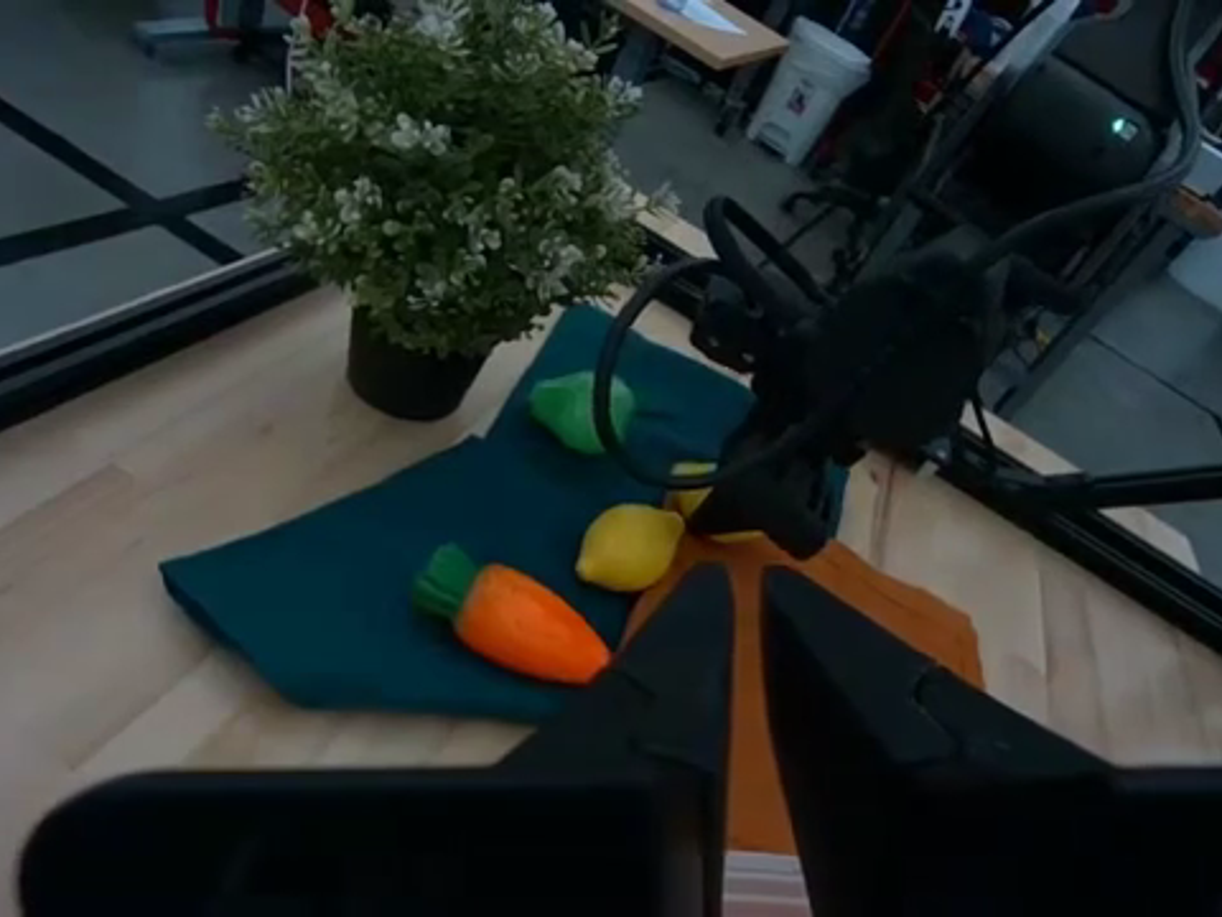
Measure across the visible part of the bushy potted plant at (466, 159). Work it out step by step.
True size ≈ 15.1 cm
Opposite edges: (298, 263), (601, 76)
Apparent size = √((601 - 298)² + (263 - 76)²) = 356 px
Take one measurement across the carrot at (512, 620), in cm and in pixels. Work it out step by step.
True size ≈ 3.5 cm
Opposite edges: (491, 658), (534, 582)
Apparent size = √((534 - 491)² + (658 - 582)²) = 87 px
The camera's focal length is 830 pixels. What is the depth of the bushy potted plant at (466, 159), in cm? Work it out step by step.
Depth = focal length · true size / apparent size = 830 · 15.1 / 356 = 35.2 cm
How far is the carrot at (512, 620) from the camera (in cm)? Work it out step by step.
Depth = focal length · true size / apparent size = 830 · 3.5 / 87 = 33.4 cm
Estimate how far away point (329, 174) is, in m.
0.332
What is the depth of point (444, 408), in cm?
46.2
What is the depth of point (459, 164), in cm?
32.9
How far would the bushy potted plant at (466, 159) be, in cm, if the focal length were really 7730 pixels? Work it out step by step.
Depth = focal length · true size / apparent size = 7730 · 15.1 / 356 = 327.9 cm
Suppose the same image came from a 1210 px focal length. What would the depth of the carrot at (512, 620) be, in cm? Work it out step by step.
Depth = focal length · true size / apparent size = 1210 · 3.5 / 87 = 48.7 cm
